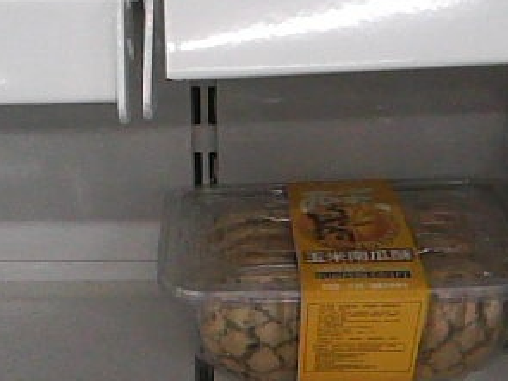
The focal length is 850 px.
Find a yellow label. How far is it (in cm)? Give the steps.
Position in the image: (364, 283)
Endpoints: (302, 287), (424, 280)
Size in pixels = √((424 - 302)² + (287 - 280)²) = 122 px
Actual size ≈ 7.0 cm
Distance from the camera = focal length × actual size / size in pixels = 850 × 7.0 / 122 = 48.8 cm
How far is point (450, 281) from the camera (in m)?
0.49
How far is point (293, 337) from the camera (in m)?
0.53
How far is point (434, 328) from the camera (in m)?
0.51
